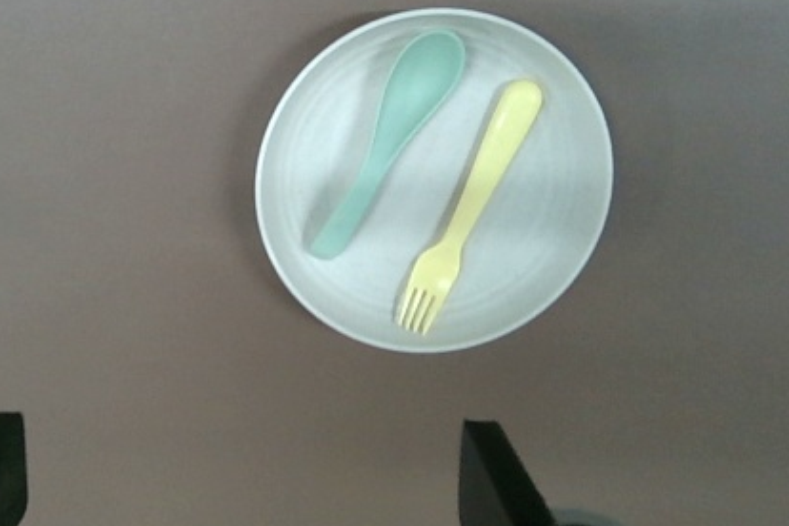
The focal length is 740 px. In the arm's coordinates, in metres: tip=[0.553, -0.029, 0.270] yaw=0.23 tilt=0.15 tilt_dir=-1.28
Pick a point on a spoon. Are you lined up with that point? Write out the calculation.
Spoon: at (385, 147)
Going straight down, the gripper lands at: (266, 183)
Offset right in the picture ≈ 0.067 m
Offset up in the picture ≈ 0.017 m
Picture right, in the arm's axes = (cos(yaw), sin(yaw)) = (cos(0.23), sin(0.23)) = (0.974, 0.228)
Picture up, in the arm's axes = (-sin(yaw), cos(yaw)) = (-0.228, 0.974)
Move = offset right × picture right + offset up × picture up = 0.067 × (0.974, 0.228) + 0.017 × (-0.228, 0.974) = (0.061, 0.032) m
New position = tip + move = (0.553, -0.029) + (0.061, 0.032) = (0.614, 0.003) m
Length of the move = √(0.061² + 0.032²) = 0.069 m
Lined up (within 0.02 m)? 0.069 ≥ 0.02, so no
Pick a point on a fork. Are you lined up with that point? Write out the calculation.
Fork: at (465, 216)
Going straight down, the gripper lands at: (266, 183)
Offset right in the picture ≈ 0.114 m
Offset up in the picture ≈ -0.025 m
Picture right, in the arm's axes = (cos(yaw), sin(yaw)) = (cos(0.23), sin(0.23)) = (0.974, 0.228)
Picture up, in the arm's axes = (-sin(yaw), cos(yaw)) = (-0.228, 0.974)
Move = offset right × picture right + offset up × picture up = 0.114 × (0.974, 0.228) + (-0.025) × (-0.228, 0.974) = (0.117, 0.002) m
New position = tip + move = (0.553, -0.029) + (0.117, 0.002) = (0.670, -0.027) m
Length of the move = √(0.117² + 0.002²) = 0.117 m
Lined up (within 0.02 m)? 0.117 ≥ 0.02, so no
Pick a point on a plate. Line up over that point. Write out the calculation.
Plate: at (555, 235)
Going straight down, the gripper lands at: (266, 183)
Offset right in the picture ≈ 0.169 m
Offset up in the picture ≈ -0.038 m
Picture right, in the arm's axes = (cos(yaw), sin(yaw)) = (cos(0.23), sin(0.23)) = (0.974, 0.228)
Picture up, in the arm's axes = (-sin(yaw), cos(yaw)) = (-0.228, 0.974)
Move = offset right × picture right + offset up × picture up = 0.169 × (0.974, 0.228) + (-0.038) × (-0.228, 0.974) = (0.173, 0.002) m
New position = tip + move = (0.553, -0.029) + (0.173, 0.002) = (0.726, -0.027) m
Length of the move = √(0.173² + 0.002²) = 0.173 m
Lined up before moving (within 0.02 m)? 0.173 ≥ 0.02, so no
